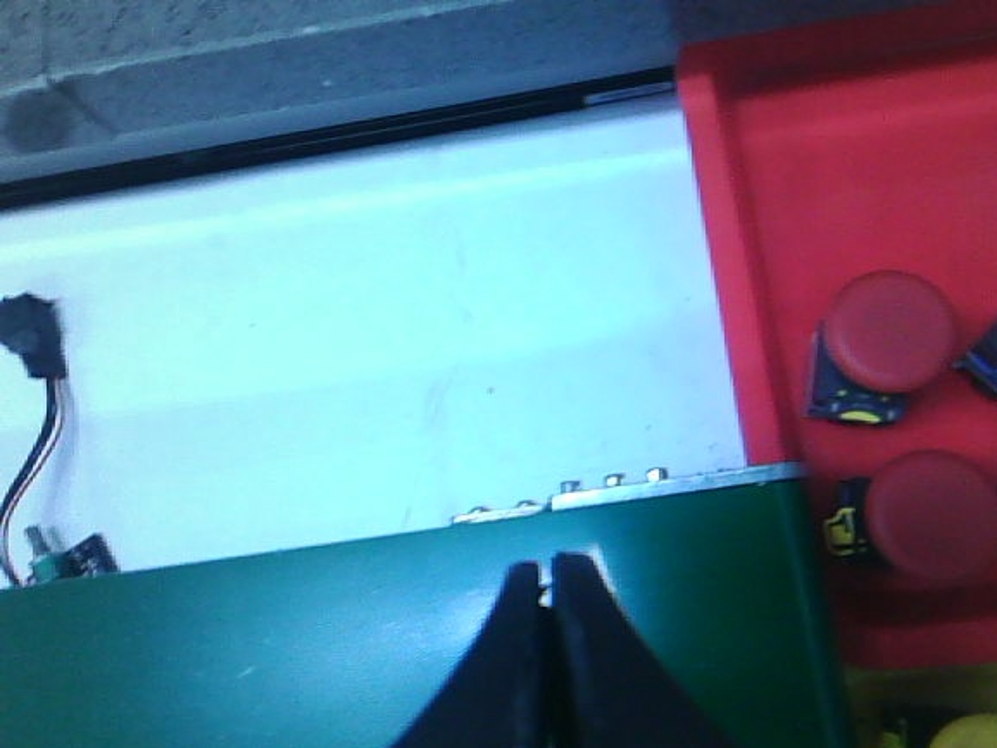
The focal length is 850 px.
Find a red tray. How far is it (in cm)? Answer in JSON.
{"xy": [925, 142], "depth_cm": 34.1}
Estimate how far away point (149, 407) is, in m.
0.369
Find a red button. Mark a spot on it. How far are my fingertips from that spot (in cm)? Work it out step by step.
Where the fingertips would meet: at (568, 626), depth ≈ 11.7 cm
Red button: at (890, 336), depth ≈ 25.6 cm
Forward = object depth - fingertip depth = 25.6 - 11.7 = 13.9 cm
Right of the fingertips ≈ 10.0 cm
Down from the fingertips ≈ -4.9 cm
Distance = √(forward² + right² + down²) = √(13.9² + 10.0² + (-4.9)²) = 17.8 cm
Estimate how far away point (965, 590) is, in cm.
30.3
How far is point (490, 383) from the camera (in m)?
0.349
